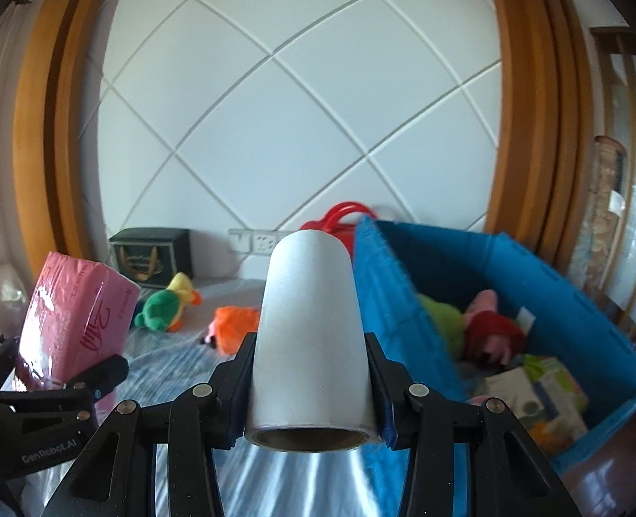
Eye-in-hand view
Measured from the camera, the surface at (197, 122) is twenty-six inches away.
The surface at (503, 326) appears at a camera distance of fifteen inches.
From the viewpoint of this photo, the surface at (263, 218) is thirty-two inches away.
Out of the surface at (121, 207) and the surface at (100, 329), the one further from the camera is the surface at (121, 207).
